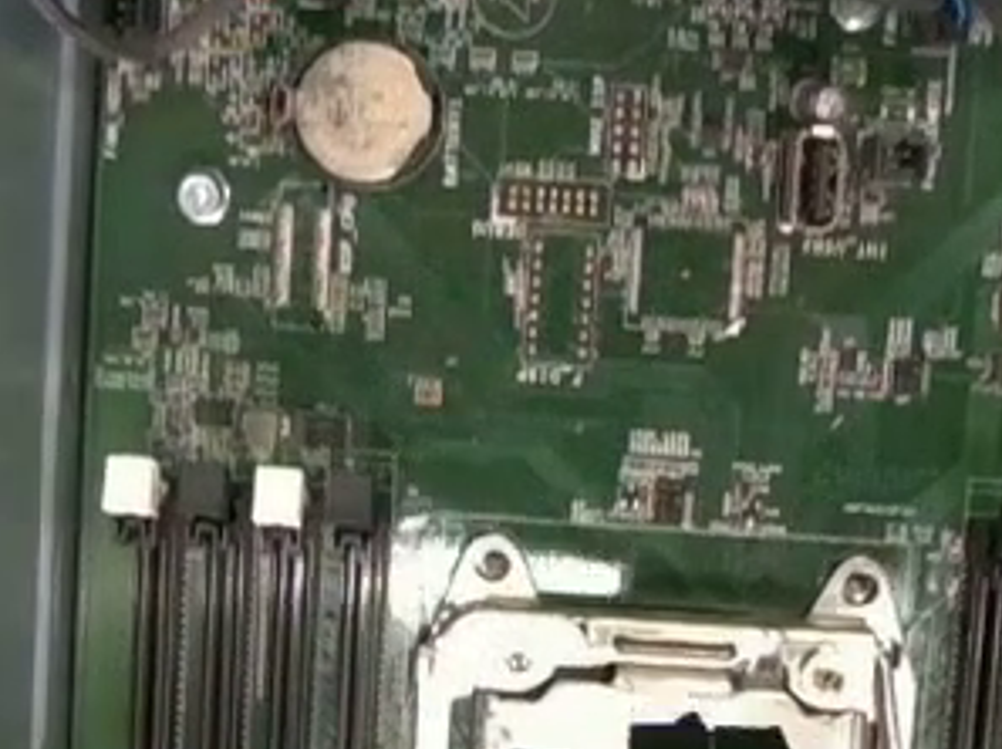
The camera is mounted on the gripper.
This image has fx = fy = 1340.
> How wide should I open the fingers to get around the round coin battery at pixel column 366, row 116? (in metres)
The round coin battery at pixel column 366, row 116: about 0.021 metres.
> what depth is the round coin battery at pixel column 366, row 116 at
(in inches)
The depth is 7.6 inches.
